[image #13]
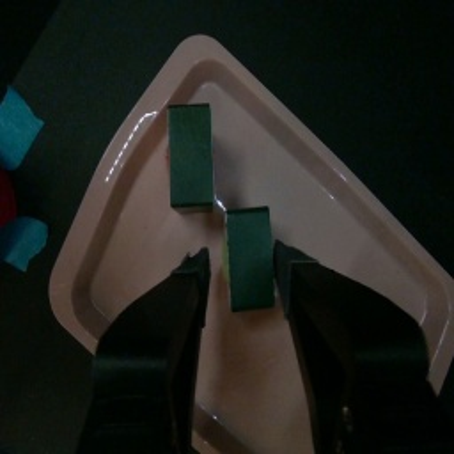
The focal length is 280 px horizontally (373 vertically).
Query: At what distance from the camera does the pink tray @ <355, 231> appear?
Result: 0.183 metres.
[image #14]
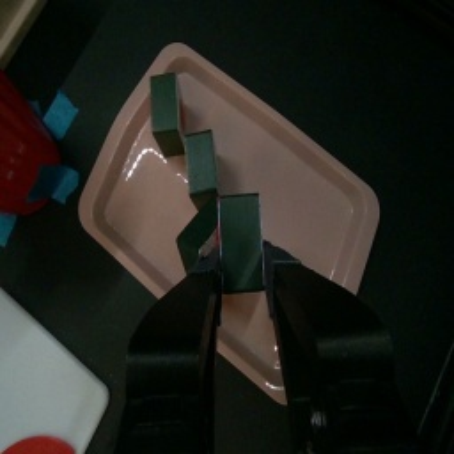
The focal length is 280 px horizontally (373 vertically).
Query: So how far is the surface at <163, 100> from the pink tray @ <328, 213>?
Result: 0.152 metres.
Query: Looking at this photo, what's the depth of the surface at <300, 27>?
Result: 0.265 metres.
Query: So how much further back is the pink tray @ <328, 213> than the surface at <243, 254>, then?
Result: 0.111 metres.
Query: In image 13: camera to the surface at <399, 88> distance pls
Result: 0.188 metres.
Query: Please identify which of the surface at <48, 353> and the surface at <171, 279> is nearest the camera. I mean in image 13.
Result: The surface at <171, 279>.
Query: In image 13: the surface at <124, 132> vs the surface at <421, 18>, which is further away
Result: The surface at <421, 18>.
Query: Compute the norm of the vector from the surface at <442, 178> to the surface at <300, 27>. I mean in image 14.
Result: 0.165 metres.
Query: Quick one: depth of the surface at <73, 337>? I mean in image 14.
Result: 0.229 metres.
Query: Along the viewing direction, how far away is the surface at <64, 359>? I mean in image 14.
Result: 0.224 metres.
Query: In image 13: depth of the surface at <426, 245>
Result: 0.188 metres.
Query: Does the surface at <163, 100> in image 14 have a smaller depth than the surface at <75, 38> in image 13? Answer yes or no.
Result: No.
